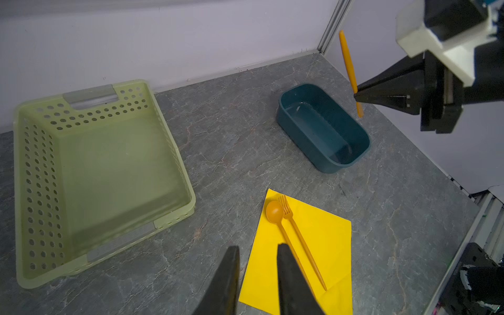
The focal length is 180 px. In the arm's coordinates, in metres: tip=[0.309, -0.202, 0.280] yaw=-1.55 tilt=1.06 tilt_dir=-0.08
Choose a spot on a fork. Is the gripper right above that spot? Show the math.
Fork: pixel (287, 212)
Going straight down, the gripper lands at: (227, 274)
Offset right in the picture ≈ 0.122 m
Offset up in the picture ≈ 0.105 m
Picture right, in the arm's axes = (cos(yaw), sin(yaw)) = (cos(-1.55), sin(-1.55)) = (0.021, -1.000)
Picture up, in the arm's axes = (-sin(yaw), cos(yaw)) = (1.000, 0.021)
Move = offset right × picture right + offset up × picture up = 0.122 × (0.021, -1.000) + 0.105 × (1.000, 0.021) = (0.108, -0.120) m
Goal = tip + move = (0.309, -0.202) + (0.108, -0.120) = (0.417, -0.322) m
Length of the move = √(0.108² + (-0.120)²) = 0.161 m
Lined up (within 0.02 m)? 0.161 ≥ 0.02, so no
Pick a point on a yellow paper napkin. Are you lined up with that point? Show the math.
Yellow paper napkin: pixel (326, 230)
Going straight down, the gripper lands at: (227, 274)
Offset right in the picture ≈ 0.208 m
Offset up in the picture ≈ 0.076 m
Picture right, in the arm's axes = (cos(yaw), sin(yaw)) = (cos(-1.55), sin(-1.55)) = (0.021, -1.000)
Picture up, in the arm's axes = (-sin(yaw), cos(yaw)) = (1.000, 0.021)
Move = offset right × picture right + offset up × picture up = 0.208 × (0.021, -1.000) + 0.076 × (1.000, 0.021) = (0.080, -0.206) m
Goal = tip + move = (0.309, -0.202) + (0.080, -0.206) = (0.389, -0.408) m
Length of the move = √(0.080² + (-0.206)²) = 0.221 m
Lined up (within 0.02 m)? 0.221 ≥ 0.02, so no
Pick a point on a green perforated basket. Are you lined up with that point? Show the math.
Green perforated basket: pixel (104, 188)
Going straight down, the gripper lands at: (227, 274)
Offset right in the picture ≈ -0.245 m
Offset up in the picture ≈ 0.131 m
Picture right, in the arm's axes = (cos(yaw), sin(yaw)) = (cos(-1.55), sin(-1.55)) = (0.021, -1.000)
Picture up, in the arm's axes = (-sin(yaw), cos(yaw)) = (1.000, 0.021)
Move = offset right × picture right + offset up × picture up = -0.245 × (0.021, -1.000) + 0.131 × (1.000, 0.021) = (0.126, 0.248) m
Goal = tip + move = (0.309, -0.202) + (0.126, 0.248) = (0.435, 0.046) m
Length of the move = √(0.126² + 0.248²) = 0.278 m
Lined up (within 0.02 m)? 0.278 ≥ 0.02, so no
